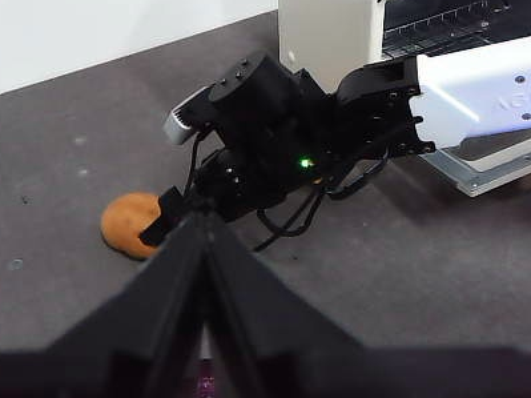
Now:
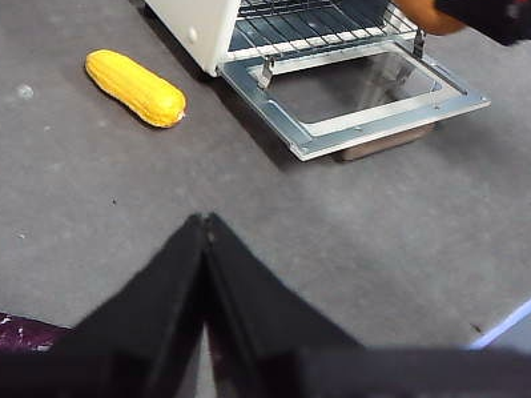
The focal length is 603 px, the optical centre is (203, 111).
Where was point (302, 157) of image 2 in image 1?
[471, 194]
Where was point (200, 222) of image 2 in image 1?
on the gripper
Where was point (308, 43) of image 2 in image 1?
hidden
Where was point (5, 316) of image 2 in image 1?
hidden
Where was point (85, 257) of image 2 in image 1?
hidden
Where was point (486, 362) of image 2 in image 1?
on the gripper
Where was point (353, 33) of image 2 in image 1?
hidden
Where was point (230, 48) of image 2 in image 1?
hidden
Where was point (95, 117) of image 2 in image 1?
hidden
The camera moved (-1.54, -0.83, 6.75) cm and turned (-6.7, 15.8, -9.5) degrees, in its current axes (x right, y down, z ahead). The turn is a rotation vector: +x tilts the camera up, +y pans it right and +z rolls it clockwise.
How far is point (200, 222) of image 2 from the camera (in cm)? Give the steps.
Same point in image 1: it moves with the camera, so can't triangulate
Depth: about 12.4 cm
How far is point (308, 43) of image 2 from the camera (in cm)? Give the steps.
Same point in image 1: hidden, so can't triangulate
Depth: about 72.9 cm
